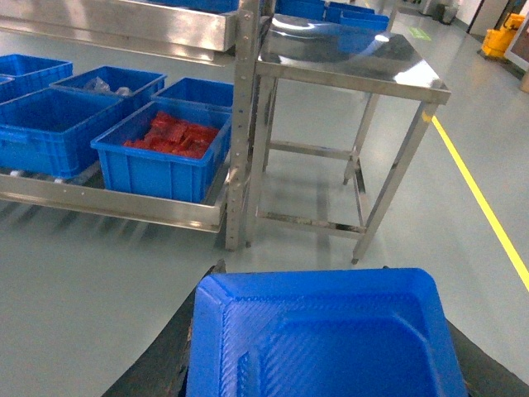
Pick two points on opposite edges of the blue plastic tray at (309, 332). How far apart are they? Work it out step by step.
Actual size ≈ 4.9 cm
Edges: (193, 332), (449, 332)
Size in pixels = 449 − 193 = 256 px
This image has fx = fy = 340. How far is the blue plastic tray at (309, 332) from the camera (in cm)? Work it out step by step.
Depth = focal length × actual size / size in pixels = 340 × 4.9 / 256 = 6.5 cm
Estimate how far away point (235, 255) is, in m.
1.404
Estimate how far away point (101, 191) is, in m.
1.049
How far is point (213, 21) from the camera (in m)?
0.710
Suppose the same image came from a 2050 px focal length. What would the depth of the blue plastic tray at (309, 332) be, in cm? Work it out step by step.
Depth = focal length × actual size / size in pixels = 2050 × 4.9 / 256 = 39.2 cm
